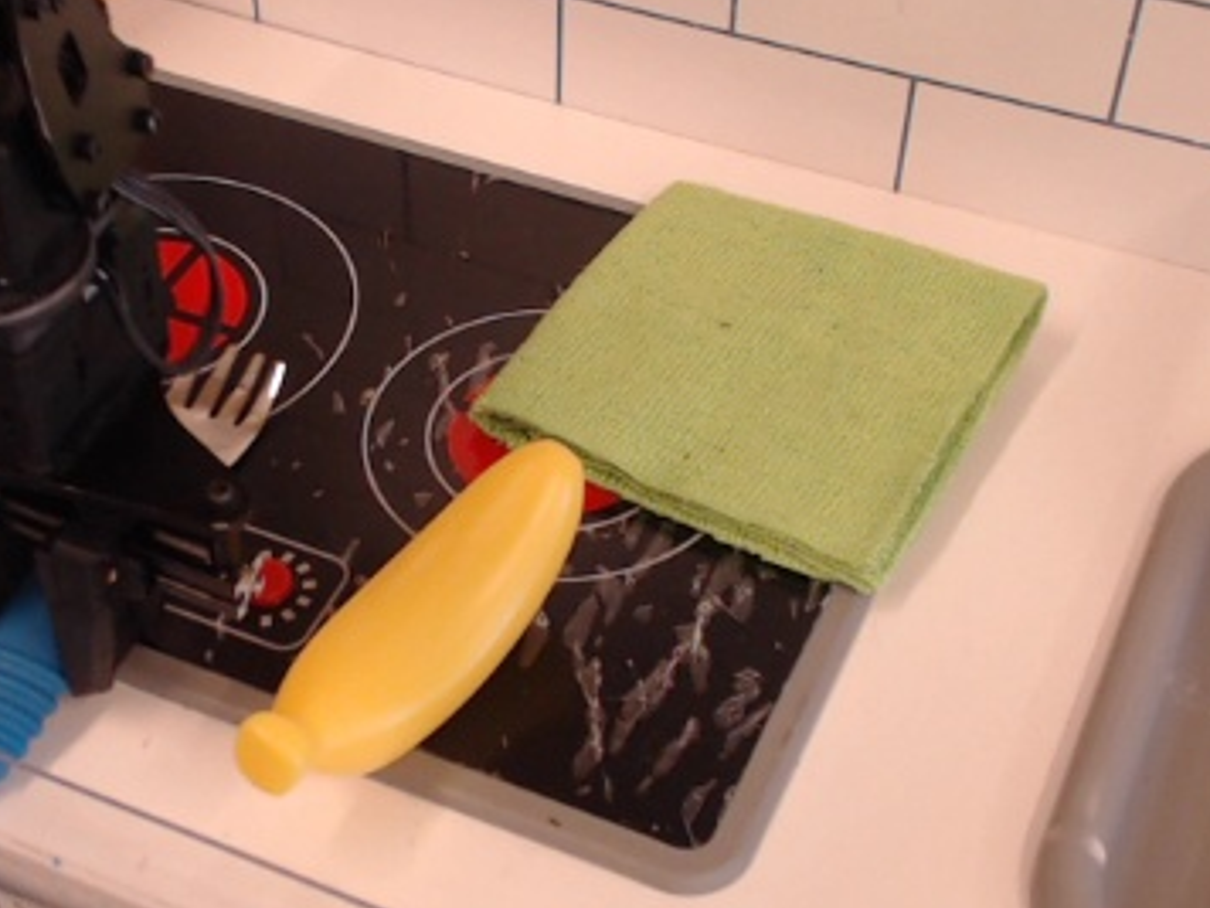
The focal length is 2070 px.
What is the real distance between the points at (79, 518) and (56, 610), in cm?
2.2
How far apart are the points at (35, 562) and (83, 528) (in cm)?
5.7
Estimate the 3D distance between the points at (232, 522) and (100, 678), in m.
0.061
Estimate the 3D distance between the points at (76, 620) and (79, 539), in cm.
2.0
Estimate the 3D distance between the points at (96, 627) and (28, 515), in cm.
2.6
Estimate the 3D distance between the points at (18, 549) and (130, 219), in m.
0.093
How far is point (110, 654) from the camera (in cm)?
42.2
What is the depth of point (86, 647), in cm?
42.1
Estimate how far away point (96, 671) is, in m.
0.426
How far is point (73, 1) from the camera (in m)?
0.337
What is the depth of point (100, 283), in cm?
38.8
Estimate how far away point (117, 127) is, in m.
0.366
